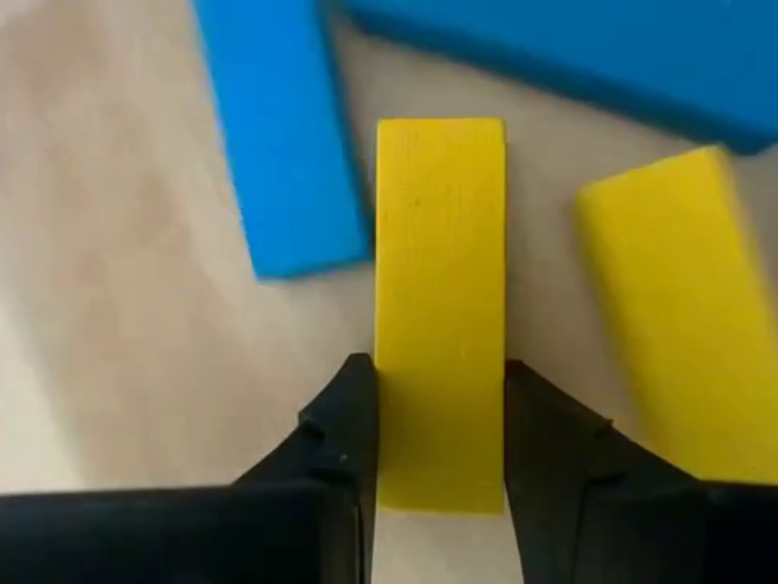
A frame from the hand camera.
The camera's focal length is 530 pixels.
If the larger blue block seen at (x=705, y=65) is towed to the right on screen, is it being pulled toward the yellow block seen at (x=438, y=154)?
no

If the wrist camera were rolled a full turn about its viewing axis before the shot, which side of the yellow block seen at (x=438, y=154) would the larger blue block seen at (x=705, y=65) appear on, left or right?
right

